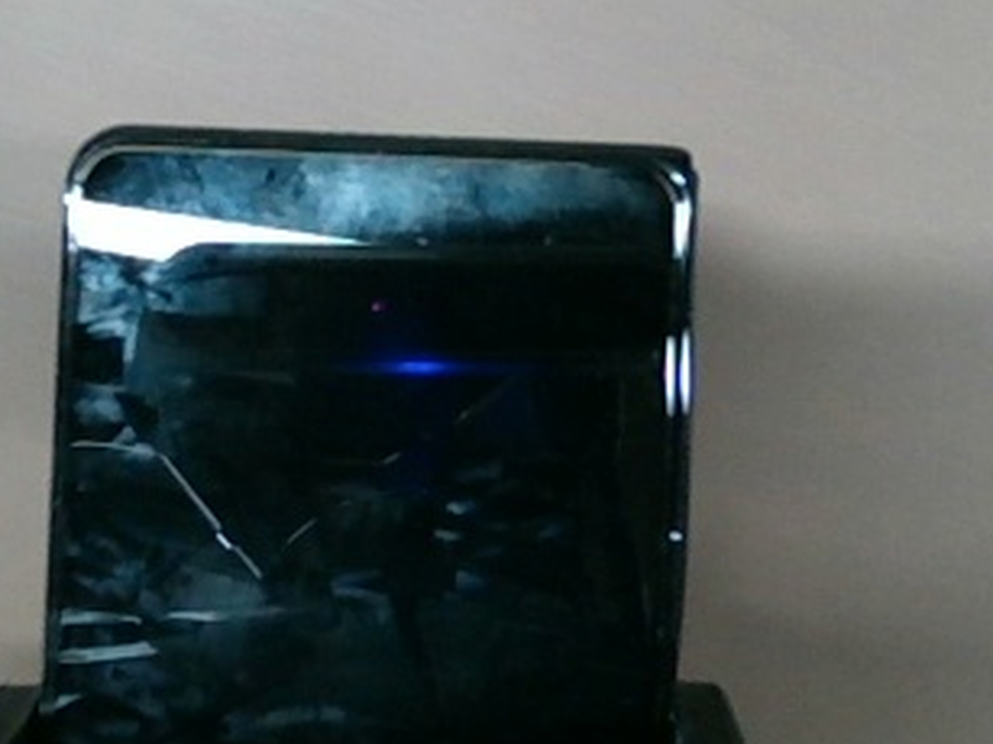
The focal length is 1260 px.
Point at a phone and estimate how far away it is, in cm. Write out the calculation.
Location: (370, 473)
Edge pixels: (54, 571), (681, 594)
Size in the image = √((681 - 54)² + (594 - 571)²) = 627 px
Actual size ≈ 6.6 cm
Depth = focal length × actual size / size in the image = 1260 × 6.6 / 627 = 13.3 cm
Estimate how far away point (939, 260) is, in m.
0.19
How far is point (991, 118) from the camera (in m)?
0.19
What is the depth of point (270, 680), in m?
0.13
